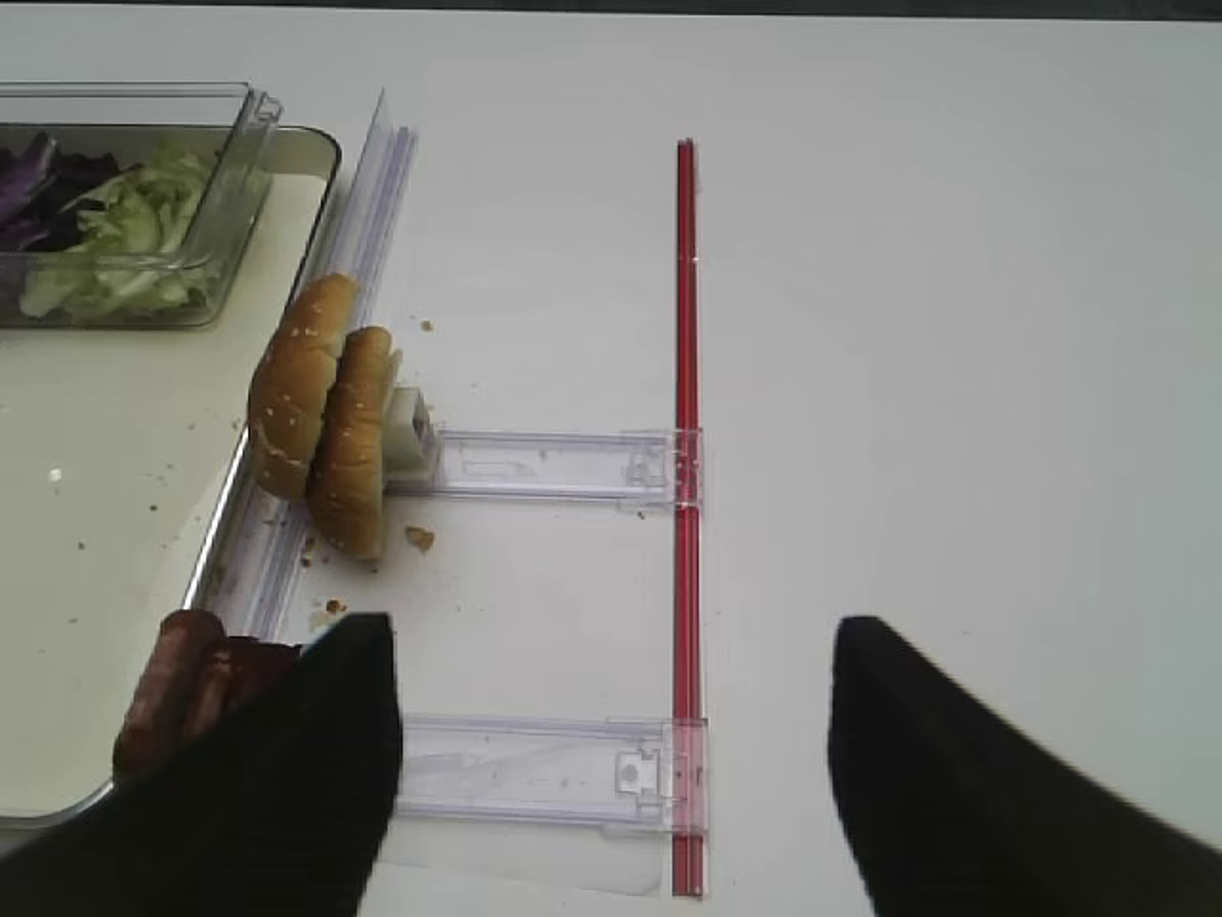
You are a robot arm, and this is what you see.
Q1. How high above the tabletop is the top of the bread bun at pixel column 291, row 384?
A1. 10.1 centimeters.

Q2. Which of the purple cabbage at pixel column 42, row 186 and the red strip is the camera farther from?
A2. The purple cabbage.

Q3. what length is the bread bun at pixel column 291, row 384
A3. 7.7 centimeters.

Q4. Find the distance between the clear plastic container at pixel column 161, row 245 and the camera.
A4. 45.6 centimeters.

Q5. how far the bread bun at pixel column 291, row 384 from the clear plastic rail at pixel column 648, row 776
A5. 18.3 centimeters.

